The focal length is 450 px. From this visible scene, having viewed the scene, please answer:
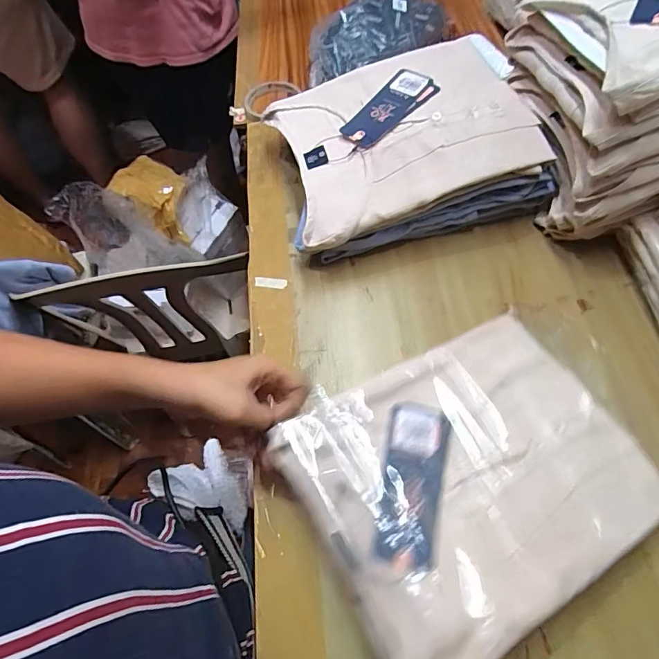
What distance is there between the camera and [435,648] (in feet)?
0.930

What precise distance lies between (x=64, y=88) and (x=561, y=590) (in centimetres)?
155.7

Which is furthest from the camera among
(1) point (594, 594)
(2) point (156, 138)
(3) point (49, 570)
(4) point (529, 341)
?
(2) point (156, 138)

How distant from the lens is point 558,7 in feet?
1.475

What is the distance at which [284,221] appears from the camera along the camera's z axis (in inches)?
20.60

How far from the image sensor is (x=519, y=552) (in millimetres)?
325

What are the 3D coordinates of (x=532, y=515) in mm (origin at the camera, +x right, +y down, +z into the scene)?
(154, 141, 342)

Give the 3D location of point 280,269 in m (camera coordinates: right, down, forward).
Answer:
(-0.055, -0.066, 0.500)

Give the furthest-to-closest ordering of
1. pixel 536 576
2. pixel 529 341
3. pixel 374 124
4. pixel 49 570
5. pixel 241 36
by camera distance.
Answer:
1. pixel 241 36
2. pixel 374 124
3. pixel 529 341
4. pixel 536 576
5. pixel 49 570

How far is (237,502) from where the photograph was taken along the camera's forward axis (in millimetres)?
467

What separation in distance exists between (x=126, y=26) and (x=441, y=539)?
930 mm

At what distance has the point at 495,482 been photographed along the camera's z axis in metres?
0.352

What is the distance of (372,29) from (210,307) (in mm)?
653

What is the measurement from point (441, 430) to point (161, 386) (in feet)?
0.724

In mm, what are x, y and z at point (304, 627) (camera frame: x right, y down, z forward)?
(-19, 224, 340)

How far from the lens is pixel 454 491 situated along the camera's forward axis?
349mm

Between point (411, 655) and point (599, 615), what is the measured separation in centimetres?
16.3

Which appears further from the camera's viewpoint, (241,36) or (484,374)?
(241,36)

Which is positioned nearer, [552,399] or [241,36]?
[552,399]

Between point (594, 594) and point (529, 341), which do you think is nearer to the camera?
point (594, 594)

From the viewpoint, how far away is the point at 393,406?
37.7 cm

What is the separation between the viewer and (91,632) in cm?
17.8

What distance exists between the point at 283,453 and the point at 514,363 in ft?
0.736
